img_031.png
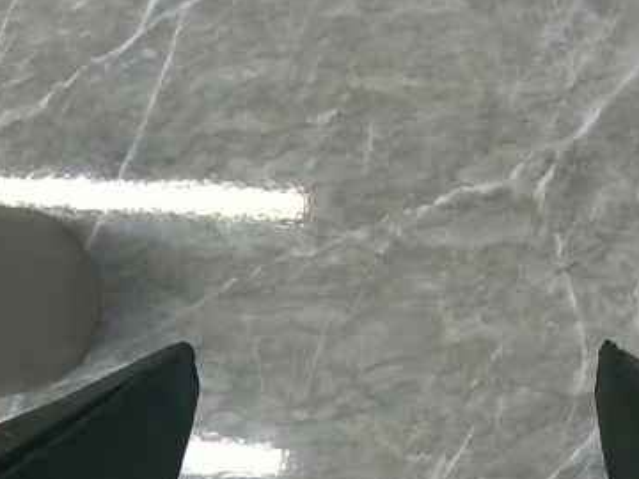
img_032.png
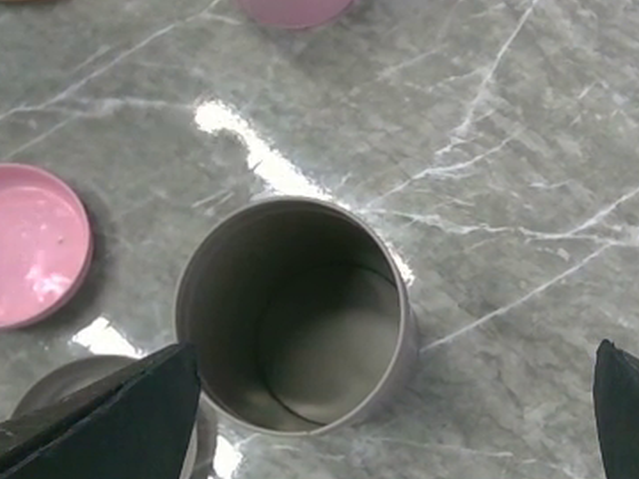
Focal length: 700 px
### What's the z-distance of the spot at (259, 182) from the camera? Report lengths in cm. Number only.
49.3

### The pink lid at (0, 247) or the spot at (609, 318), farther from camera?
pink lid at (0, 247)

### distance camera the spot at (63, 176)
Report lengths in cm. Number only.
51.8

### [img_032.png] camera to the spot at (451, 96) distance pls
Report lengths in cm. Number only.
48.3

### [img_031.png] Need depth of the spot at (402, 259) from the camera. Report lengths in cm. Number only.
37.2

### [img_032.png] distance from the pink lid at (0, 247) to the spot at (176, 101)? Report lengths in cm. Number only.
15.4

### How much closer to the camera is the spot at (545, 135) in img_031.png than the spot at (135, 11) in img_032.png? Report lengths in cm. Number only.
18.0

